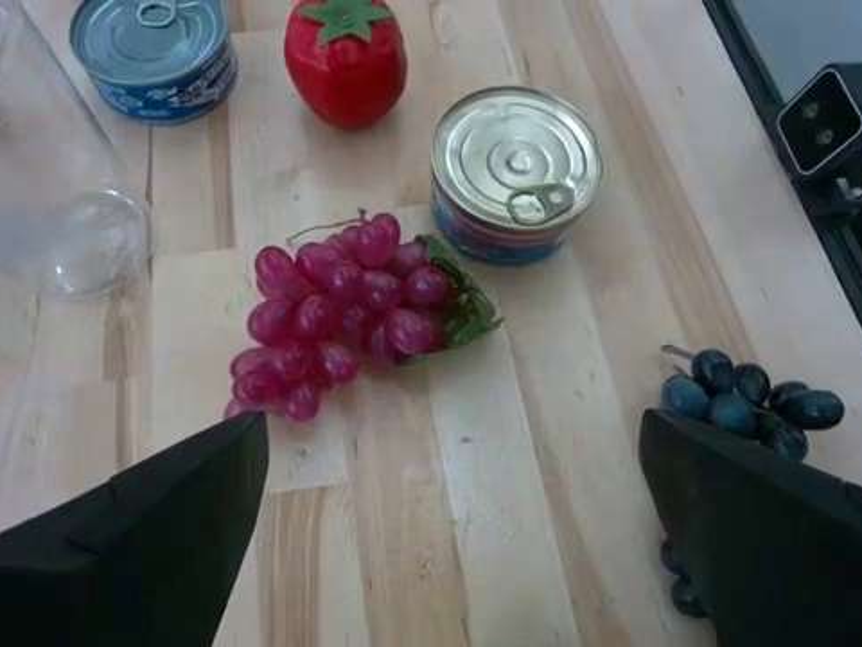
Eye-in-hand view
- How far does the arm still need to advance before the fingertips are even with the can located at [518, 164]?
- 7.8 inches
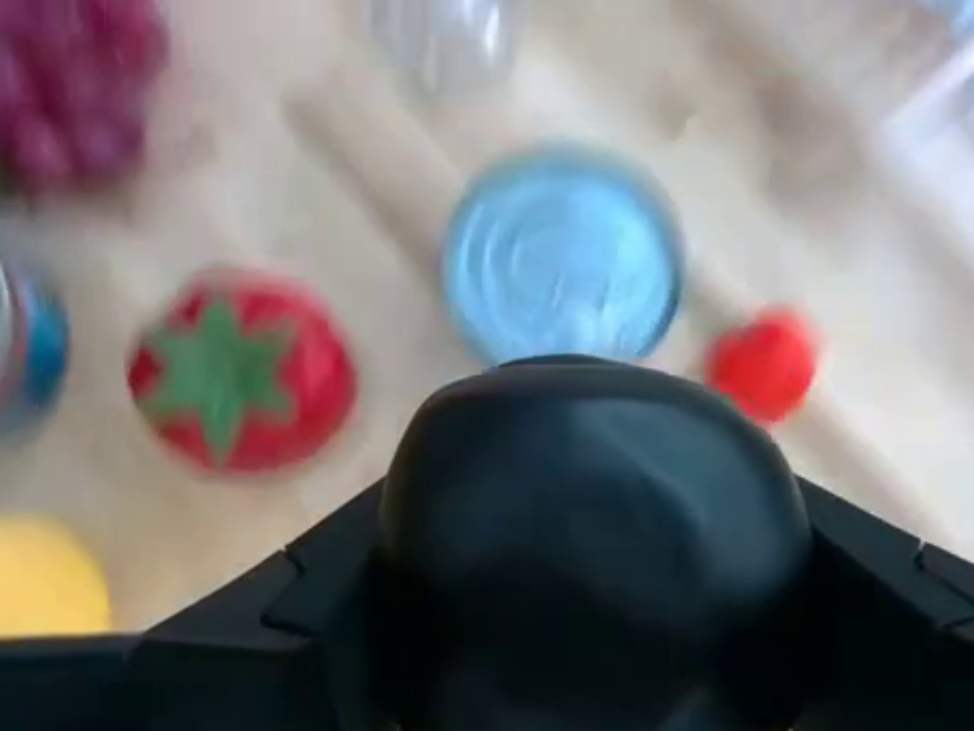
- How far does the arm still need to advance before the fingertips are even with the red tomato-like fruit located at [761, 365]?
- 5.4 inches
